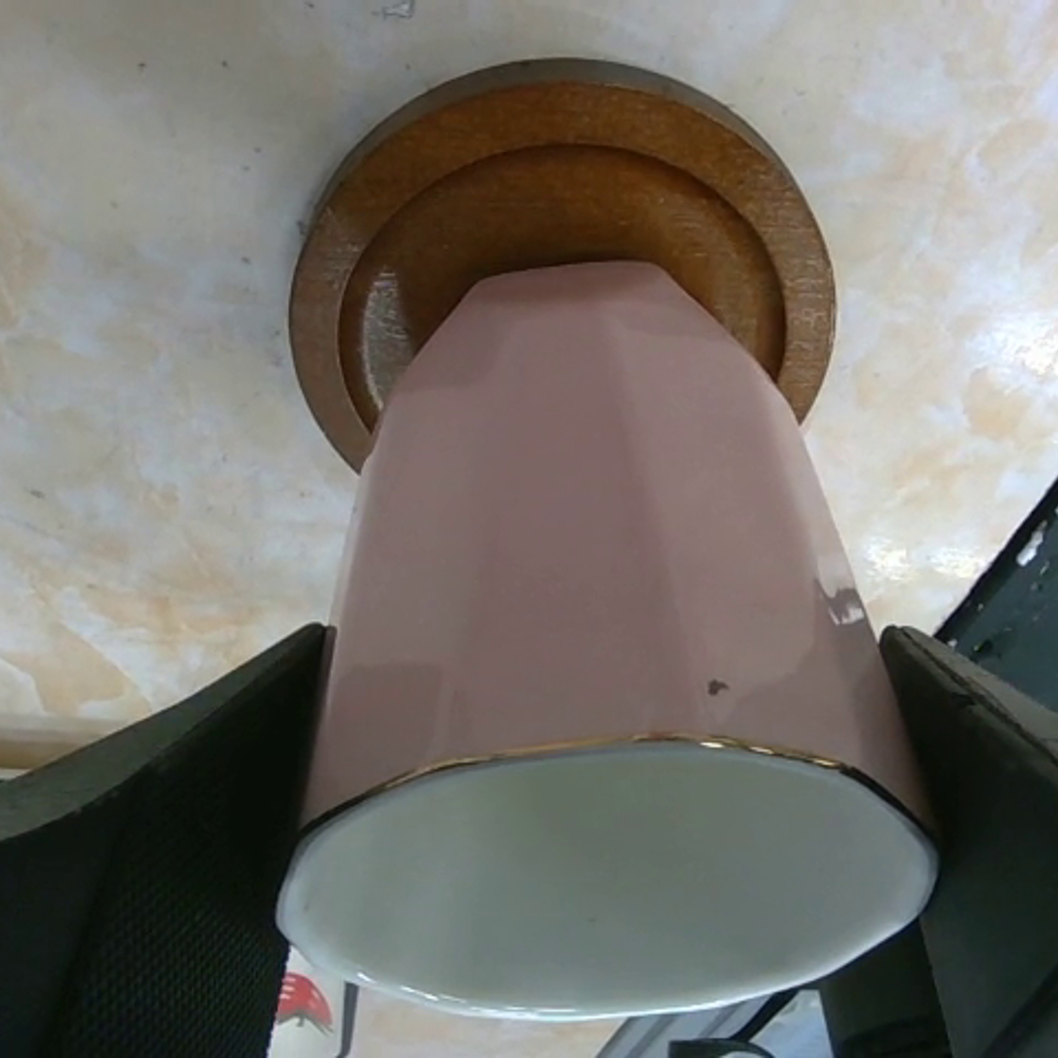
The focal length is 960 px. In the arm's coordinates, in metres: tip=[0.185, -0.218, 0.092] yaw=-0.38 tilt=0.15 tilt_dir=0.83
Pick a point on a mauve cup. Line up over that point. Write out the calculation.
Mauve cup: pixel (618, 838)
Spot straight below the gripper: (610, 652)
Gap right in the picture ≈ -0.002 m
Gap up in the picture ≈ 0.022 m (measured in the arm's xy plane; from this camera angle, the point appears below the landing spot)
Picture right, in the arm's axes = (cos(yaw), sin(yaw)) = (cos(-0.38), sin(-0.38)) = (0.929, -0.371)
Picture up, in the arm's axes = (-sin(yaw), cos(yaw)) = (0.371, 0.929)
Move = gap right × picture right + gap up × picture up = -0.002 × (0.929, -0.371) + 0.022 × (0.371, 0.929) = (0.006, 0.021) m
New position = tip + move = (0.185, -0.218) + (0.006, 0.021) = (0.191, -0.197) m
Length of the move = √(0.006² + 0.021²) = 0.022 m
Lined up before moving (within 0.02 m)? 0.022 ≥ 0.02, so no
